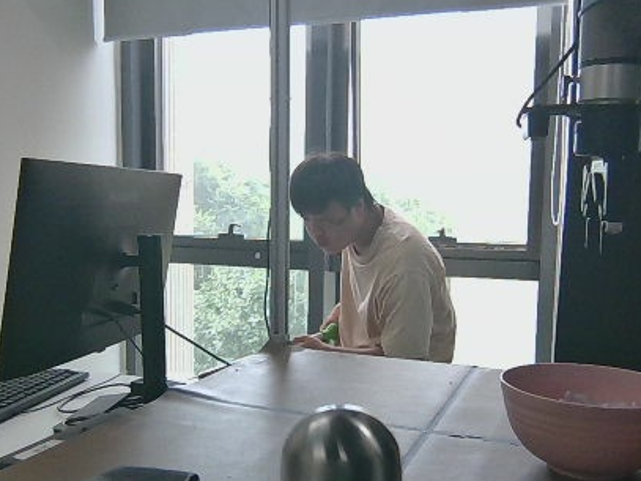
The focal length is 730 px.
1. Tell me which of the point at (8, 327) and the point at (279, 201) is more distant from the lens. Reply in plain English.
Probably the point at (279, 201).
2. Checking: how far is the point at (553, 475) from the point at (8, 327)? A rough figure will do. Reply in plain English.
About 74 cm.
3. So is the point at (553, 475) further from the camera than 190 cm, would you say? Answer yes or no.
No.
4. From where this photo was taken, how far away is the point at (109, 461)? A rough figure will do. Reply in plain English.
Roughly 83 cm.
